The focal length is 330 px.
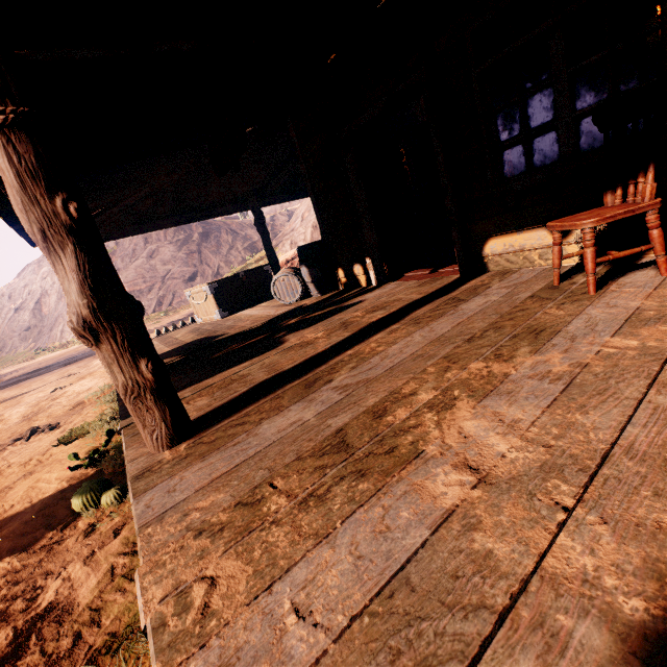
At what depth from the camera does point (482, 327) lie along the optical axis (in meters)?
2.43

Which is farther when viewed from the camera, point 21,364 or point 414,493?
point 21,364

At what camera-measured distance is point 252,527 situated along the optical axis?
1.24 metres

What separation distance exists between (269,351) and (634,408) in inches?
117

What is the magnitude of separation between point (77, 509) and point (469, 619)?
407 centimetres

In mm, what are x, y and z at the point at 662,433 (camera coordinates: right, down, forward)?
(1066, 323, 1081)

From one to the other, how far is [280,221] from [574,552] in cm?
5179

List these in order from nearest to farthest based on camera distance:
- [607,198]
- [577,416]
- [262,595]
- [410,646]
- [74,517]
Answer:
[410,646]
[262,595]
[577,416]
[607,198]
[74,517]

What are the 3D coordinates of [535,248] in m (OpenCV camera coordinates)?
(2.09, -0.88, 3.46)

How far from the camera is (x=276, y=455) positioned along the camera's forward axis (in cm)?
166

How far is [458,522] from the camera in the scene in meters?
1.00

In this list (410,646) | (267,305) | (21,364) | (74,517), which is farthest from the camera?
(21,364)

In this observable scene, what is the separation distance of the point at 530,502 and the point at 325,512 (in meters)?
0.66

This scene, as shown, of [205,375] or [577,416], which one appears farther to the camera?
[205,375]

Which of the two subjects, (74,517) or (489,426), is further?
(74,517)

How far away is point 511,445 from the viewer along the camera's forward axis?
1237 mm

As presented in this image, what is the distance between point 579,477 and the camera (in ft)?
3.36

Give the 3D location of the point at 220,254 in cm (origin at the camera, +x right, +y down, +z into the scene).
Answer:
(-1281, -891, 3778)

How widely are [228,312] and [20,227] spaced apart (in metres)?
3.82

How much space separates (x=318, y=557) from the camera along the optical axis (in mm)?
1036

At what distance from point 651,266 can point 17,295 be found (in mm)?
66217

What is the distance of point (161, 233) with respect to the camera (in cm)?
3756

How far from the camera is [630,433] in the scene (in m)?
1.12
